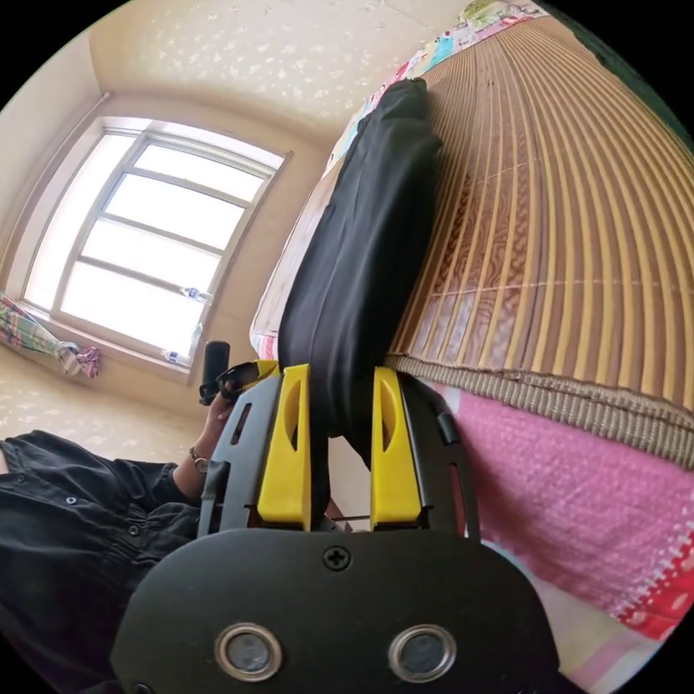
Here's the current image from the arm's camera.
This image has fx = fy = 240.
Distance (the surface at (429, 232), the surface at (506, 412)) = 16.0 cm
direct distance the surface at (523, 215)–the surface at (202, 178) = 274.6 cm
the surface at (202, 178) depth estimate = 175.5 cm
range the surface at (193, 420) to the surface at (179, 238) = 161.5 cm
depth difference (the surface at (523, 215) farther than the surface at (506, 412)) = 2.3 cm
